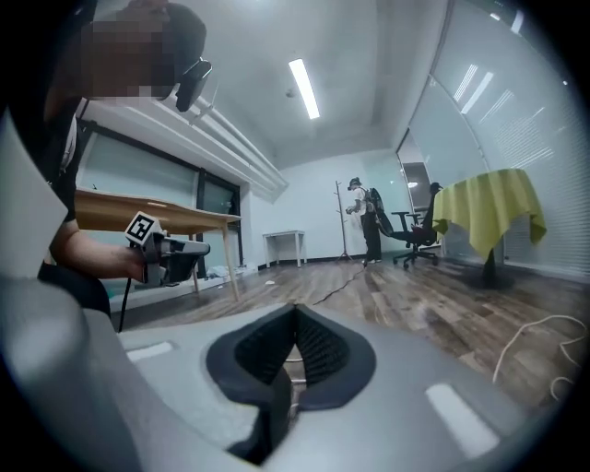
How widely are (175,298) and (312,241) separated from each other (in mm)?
2774

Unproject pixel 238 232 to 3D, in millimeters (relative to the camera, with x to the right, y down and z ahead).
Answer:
(-1197, -78, 2750)

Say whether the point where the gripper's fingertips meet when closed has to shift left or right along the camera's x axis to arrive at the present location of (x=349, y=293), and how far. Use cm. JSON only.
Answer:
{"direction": "right", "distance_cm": 46.4}

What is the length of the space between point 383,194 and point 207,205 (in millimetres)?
3593

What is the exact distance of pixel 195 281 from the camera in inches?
54.46

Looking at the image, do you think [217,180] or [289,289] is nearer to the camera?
[289,289]

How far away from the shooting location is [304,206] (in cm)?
336.8

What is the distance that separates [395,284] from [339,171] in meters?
2.856

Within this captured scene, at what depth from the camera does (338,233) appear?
3065 mm

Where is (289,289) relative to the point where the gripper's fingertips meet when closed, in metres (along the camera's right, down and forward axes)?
(-0.058, 0.502, 1.306)

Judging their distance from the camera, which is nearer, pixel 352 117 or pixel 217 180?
pixel 217 180

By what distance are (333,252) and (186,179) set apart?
3150 mm

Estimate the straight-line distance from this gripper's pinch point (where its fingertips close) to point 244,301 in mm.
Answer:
1217

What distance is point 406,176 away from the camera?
8.264 ft

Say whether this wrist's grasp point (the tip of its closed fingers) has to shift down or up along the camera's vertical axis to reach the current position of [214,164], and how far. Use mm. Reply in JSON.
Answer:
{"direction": "up", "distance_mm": 1217}

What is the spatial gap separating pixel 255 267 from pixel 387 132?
14.843 ft

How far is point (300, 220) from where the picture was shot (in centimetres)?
339.7

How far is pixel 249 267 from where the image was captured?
2.512 meters

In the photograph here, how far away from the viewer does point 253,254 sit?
2682 mm

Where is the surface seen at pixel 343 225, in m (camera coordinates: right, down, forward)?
(1.018, -0.240, 2.895)

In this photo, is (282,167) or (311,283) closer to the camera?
(311,283)

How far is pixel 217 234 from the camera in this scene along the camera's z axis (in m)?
2.234

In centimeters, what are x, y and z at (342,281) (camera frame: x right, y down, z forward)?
(51.6, 50.3, 146.5)

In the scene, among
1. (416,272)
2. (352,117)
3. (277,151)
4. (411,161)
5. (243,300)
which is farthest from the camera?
(277,151)

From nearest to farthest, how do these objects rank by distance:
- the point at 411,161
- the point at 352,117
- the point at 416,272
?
1. the point at 416,272
2. the point at 411,161
3. the point at 352,117

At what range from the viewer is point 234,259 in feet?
8.533

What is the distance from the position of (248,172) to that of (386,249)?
340.6 cm
